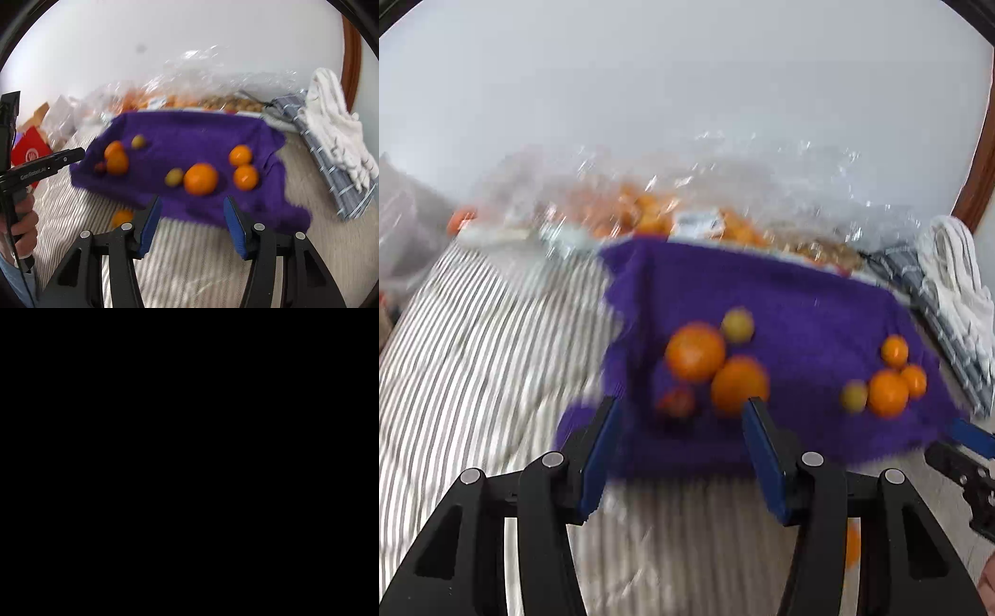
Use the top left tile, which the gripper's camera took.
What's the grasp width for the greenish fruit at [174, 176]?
1.2 in
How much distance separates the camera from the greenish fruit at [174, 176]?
7.8 in
